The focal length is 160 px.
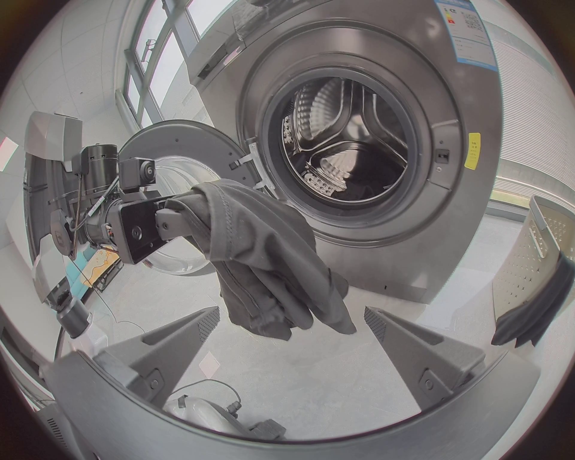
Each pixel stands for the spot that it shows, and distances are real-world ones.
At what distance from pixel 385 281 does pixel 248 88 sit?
59.7 centimetres

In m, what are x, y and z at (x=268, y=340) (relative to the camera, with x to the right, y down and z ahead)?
(-0.068, 0.394, 0.480)

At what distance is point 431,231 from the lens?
0.771 feet

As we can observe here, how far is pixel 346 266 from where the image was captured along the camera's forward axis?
465 millimetres

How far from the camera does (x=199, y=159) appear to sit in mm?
308

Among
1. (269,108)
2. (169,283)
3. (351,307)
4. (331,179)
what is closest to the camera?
(269,108)

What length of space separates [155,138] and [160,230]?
0.971ft

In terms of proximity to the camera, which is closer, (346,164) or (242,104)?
(242,104)

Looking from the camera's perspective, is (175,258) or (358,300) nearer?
(175,258)

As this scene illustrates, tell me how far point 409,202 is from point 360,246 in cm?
16.8

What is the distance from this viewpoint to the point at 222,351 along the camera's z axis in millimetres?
481

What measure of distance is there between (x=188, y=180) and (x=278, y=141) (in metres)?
0.233

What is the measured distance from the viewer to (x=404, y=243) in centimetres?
29.0

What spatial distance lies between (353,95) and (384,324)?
0.556 meters

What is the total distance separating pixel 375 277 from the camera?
42.1cm

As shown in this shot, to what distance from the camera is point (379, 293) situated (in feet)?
1.553

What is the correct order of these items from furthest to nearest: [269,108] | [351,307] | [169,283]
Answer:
[169,283] > [351,307] > [269,108]

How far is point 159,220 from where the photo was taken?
118mm

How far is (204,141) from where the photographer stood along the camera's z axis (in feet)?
0.960

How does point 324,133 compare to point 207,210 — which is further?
point 324,133

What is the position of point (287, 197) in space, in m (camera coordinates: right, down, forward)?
(-0.001, -0.087, 0.411)

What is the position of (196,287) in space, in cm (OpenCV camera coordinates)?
(-53.7, 33.9, 80.5)

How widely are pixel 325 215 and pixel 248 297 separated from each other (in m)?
0.307
